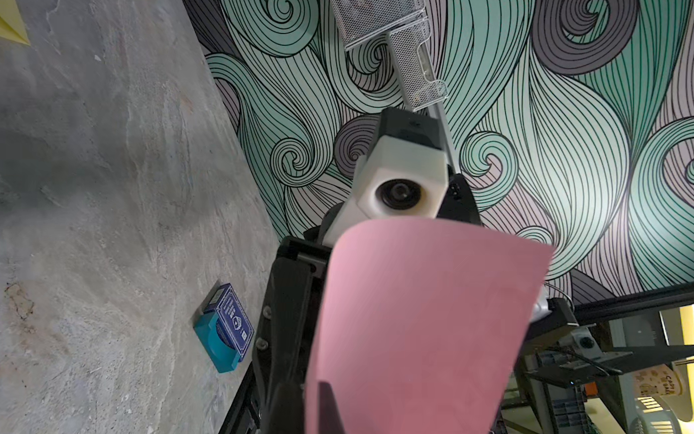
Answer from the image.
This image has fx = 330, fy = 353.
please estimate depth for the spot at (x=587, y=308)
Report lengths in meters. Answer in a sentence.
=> Along the camera's viewing axis, the spot at (x=587, y=308) is 0.840 m out.
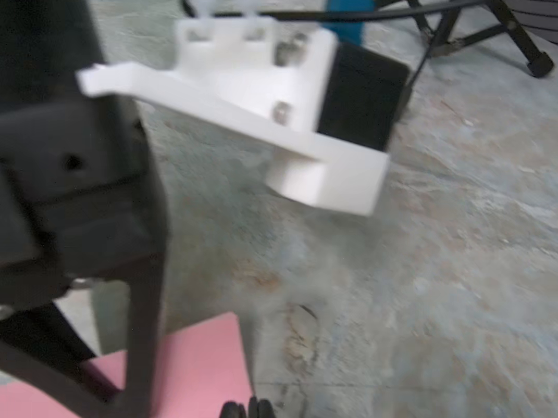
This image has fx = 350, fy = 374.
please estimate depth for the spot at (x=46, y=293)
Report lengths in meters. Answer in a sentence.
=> Along the camera's viewing axis, the spot at (x=46, y=293) is 0.083 m out.
